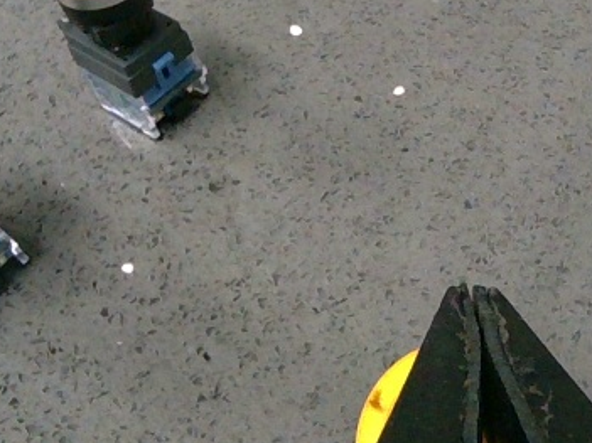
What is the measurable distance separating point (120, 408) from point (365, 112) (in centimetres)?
12.6

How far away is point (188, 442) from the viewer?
0.197m

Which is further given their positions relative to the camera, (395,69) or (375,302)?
(395,69)

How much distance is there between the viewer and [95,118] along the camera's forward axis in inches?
10.33

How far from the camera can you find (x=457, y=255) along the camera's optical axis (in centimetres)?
21.3

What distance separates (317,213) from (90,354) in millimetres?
81

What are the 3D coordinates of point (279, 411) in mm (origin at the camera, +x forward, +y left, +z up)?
(197, 4, -53)

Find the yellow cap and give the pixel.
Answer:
(388,405)

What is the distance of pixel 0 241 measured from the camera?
21.8 cm

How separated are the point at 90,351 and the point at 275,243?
63 mm

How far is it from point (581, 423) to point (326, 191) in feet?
0.548

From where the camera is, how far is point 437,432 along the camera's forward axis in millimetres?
70

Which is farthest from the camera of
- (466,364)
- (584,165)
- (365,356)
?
(584,165)

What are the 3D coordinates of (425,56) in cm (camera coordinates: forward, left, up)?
(25.7, -5.1, 6.5)

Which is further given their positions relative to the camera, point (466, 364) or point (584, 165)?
point (584, 165)

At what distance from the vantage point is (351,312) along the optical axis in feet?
0.683

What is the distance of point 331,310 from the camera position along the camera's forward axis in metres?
0.209

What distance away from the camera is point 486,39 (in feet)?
0.846
